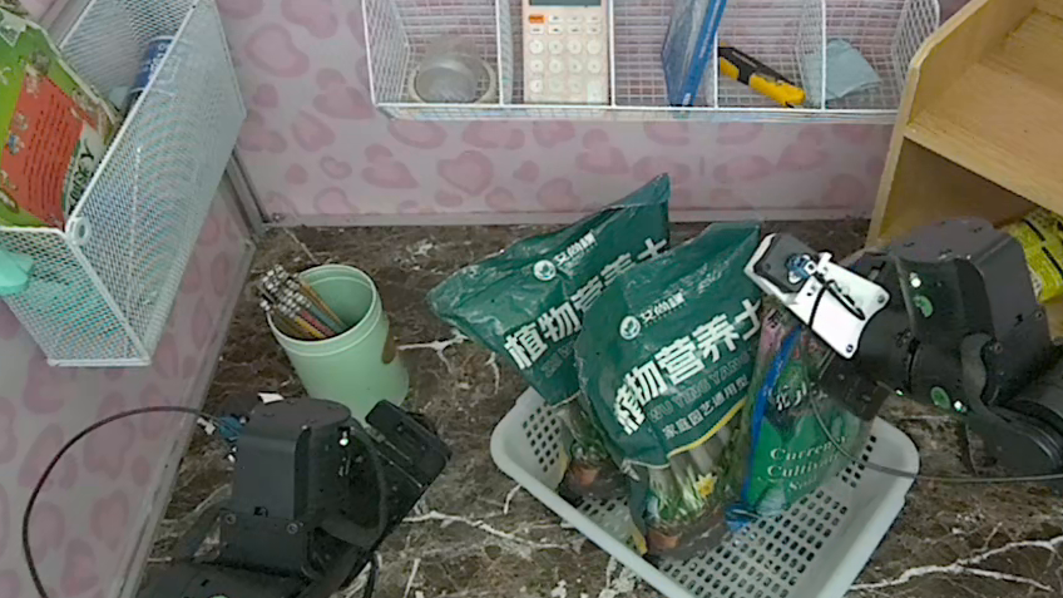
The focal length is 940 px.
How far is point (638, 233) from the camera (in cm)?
84.1
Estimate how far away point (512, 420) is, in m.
0.92
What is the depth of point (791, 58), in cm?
103.9
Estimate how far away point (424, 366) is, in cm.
108.9
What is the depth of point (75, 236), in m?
0.70
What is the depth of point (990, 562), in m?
0.93
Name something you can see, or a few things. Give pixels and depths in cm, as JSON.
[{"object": "clear glass bowl", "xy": [434, 80], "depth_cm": 98.4}, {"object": "blue book", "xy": [698, 10], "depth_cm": 88.1}, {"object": "yellow utility knife", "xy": [762, 78], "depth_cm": 98.6}, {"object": "green red seed packet", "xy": [21, 131], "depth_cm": 74.7}, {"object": "white orange calculator", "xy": [564, 19], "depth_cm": 95.5}]
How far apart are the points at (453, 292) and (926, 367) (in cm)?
40.8
